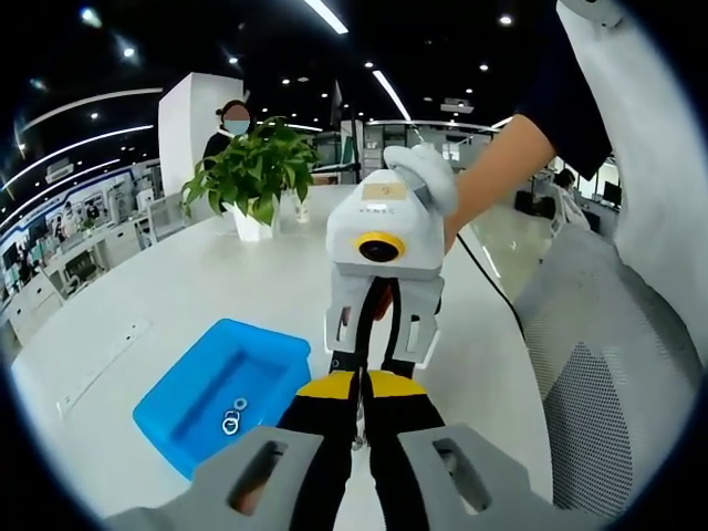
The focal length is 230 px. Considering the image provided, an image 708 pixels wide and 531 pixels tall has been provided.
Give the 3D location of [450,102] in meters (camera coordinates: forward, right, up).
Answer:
(4.039, 2.093, 3.729)

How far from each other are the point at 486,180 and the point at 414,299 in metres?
0.15

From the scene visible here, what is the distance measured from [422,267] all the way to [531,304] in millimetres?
265

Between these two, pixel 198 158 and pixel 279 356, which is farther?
pixel 198 158

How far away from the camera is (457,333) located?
275 mm

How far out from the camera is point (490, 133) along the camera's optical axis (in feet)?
14.73

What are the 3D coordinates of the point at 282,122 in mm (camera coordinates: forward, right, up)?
(518, -204, 388)

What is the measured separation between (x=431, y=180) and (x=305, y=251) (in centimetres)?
44.6

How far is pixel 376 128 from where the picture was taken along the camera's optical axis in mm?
4968

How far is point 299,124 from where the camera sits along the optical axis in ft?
15.93

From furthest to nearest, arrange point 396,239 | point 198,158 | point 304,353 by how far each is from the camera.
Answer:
point 198,158
point 304,353
point 396,239

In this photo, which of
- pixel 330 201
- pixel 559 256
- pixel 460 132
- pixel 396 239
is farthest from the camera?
pixel 460 132

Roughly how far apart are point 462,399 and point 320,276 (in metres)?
0.32

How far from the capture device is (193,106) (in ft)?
6.17

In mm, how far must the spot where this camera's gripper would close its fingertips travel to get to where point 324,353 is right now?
156

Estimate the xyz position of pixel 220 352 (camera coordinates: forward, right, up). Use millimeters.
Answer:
(221, -158, -98)

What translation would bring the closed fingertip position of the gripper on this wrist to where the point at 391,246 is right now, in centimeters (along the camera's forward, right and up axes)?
(0.9, 1.4, 7.0)

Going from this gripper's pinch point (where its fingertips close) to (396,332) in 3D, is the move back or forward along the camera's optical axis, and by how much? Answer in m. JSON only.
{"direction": "forward", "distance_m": 0.040}

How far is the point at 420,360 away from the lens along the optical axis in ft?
0.47

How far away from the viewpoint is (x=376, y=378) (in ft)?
0.32

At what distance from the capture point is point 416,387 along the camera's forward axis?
85mm

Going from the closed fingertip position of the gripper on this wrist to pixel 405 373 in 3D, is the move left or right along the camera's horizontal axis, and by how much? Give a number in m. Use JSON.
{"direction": "right", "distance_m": 0.028}

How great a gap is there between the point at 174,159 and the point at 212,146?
210.6cm

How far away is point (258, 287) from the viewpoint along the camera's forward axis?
0.40 m

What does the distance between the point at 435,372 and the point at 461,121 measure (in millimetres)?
6247

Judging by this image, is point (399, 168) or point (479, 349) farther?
point (479, 349)

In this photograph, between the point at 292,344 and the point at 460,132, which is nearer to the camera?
the point at 292,344
